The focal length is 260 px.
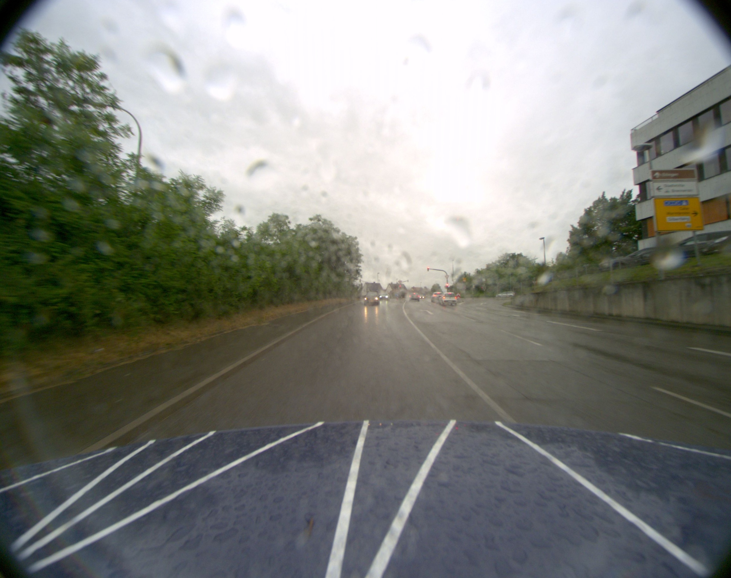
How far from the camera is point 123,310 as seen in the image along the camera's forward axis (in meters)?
5.75

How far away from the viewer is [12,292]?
4196 millimetres

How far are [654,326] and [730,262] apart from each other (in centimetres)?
367

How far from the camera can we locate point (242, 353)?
660 cm

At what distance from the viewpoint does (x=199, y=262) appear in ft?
29.1

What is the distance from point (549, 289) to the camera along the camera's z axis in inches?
743

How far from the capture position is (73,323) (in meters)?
4.88

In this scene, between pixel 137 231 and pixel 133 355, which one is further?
pixel 137 231

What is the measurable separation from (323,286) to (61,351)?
79.8 feet

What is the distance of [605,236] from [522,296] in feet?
39.0

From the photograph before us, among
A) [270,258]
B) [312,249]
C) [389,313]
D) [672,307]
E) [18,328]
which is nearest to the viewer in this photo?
[18,328]

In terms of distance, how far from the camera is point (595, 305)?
1429 cm

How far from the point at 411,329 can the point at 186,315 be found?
8.07 meters

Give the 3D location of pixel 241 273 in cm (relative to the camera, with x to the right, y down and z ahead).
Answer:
(-597, -86, 1223)

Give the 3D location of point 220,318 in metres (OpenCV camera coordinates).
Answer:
(-5.77, 1.04, 10.10)

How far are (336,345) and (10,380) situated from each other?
5.92 m

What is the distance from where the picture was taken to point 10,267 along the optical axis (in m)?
4.37

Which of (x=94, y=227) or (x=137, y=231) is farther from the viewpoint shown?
(x=137, y=231)

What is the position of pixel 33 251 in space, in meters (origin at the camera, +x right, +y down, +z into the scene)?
(-6.03, -0.73, 4.64)

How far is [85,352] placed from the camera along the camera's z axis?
17.1 ft

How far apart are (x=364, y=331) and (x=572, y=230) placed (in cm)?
3156

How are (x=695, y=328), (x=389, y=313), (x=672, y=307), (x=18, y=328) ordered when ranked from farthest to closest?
1. (x=389, y=313)
2. (x=672, y=307)
3. (x=695, y=328)
4. (x=18, y=328)

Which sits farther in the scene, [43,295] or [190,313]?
[190,313]
